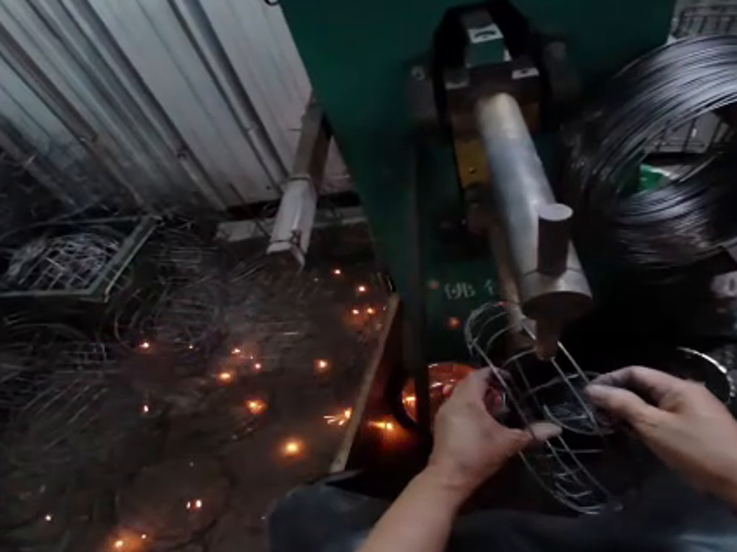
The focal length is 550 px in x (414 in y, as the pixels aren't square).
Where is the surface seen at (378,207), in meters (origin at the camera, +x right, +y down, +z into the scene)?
(0.012, -0.116, 0.708)

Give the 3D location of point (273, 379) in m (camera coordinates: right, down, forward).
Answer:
(-0.226, 0.327, 1.308)

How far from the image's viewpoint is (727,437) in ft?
1.061

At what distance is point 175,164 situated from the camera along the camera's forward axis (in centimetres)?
146.3

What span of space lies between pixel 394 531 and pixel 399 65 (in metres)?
0.536

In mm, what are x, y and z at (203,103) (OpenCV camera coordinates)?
(-387, -533, 1276)

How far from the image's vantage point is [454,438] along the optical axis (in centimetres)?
45.0

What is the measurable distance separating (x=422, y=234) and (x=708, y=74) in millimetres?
363

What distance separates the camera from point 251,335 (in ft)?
4.463

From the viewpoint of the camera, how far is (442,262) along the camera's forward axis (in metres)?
0.820

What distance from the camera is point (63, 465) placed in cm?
123.0

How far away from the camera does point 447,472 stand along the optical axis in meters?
0.426

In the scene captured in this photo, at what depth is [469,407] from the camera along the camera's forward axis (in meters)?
0.469

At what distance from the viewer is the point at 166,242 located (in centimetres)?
147.3

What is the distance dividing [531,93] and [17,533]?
144.4cm
